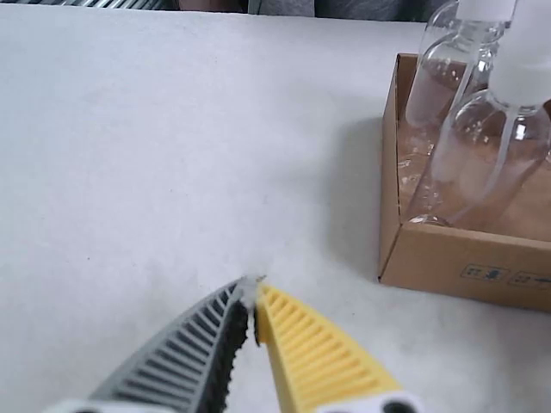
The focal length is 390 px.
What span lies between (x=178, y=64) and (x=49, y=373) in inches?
12.85

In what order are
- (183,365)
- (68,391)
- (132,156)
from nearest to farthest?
(183,365) < (68,391) < (132,156)

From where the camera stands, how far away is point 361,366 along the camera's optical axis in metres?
0.097

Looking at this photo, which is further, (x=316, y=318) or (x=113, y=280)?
(x=113, y=280)

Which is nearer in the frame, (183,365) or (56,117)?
(183,365)

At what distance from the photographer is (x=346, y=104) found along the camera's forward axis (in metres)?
0.380

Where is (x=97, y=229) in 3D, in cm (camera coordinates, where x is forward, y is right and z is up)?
(29.4, -13.5, -1.5)

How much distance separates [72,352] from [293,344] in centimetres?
18.9

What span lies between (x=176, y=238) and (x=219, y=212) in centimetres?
3.8

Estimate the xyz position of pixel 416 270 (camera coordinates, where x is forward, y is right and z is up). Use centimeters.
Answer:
(24.4, 8.7, -3.9)

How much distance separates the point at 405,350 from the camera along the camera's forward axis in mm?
237

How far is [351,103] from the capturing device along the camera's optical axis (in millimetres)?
381

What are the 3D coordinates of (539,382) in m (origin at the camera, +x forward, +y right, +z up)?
(0.222, 0.151, -0.100)

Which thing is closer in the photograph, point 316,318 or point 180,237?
point 316,318

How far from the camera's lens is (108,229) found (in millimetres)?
293

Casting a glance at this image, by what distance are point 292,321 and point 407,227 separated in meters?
0.126

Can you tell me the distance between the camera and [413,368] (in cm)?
23.1

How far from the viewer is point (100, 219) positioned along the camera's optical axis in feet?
0.980

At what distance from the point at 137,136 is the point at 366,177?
0.209 metres

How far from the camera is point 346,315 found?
0.251 m

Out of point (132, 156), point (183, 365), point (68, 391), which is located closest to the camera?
point (183, 365)

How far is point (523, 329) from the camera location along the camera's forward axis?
0.242 metres

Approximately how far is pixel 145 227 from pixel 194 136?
105 millimetres
